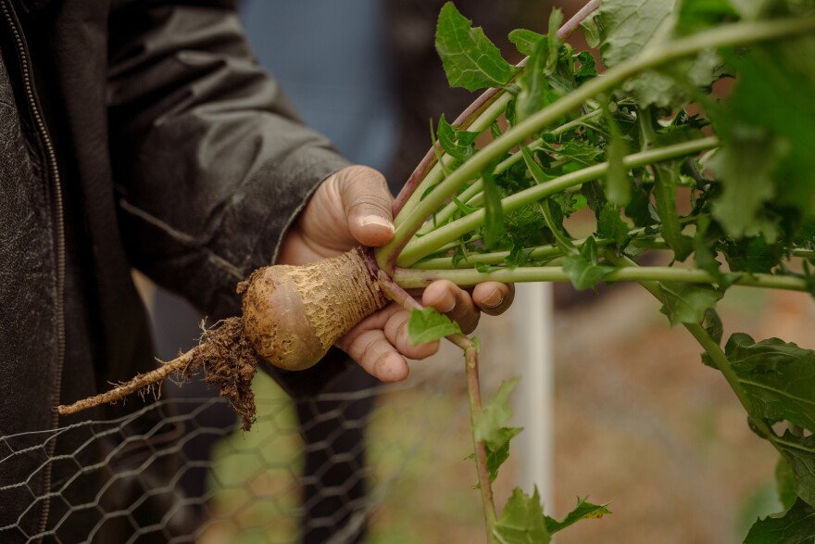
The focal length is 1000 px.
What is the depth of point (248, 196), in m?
0.571
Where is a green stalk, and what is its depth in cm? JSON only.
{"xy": [616, 274], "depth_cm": 44.0}
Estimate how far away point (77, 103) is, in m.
0.525
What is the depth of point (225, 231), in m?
0.578
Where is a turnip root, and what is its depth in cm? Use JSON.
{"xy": [270, 329], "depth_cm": 50.2}
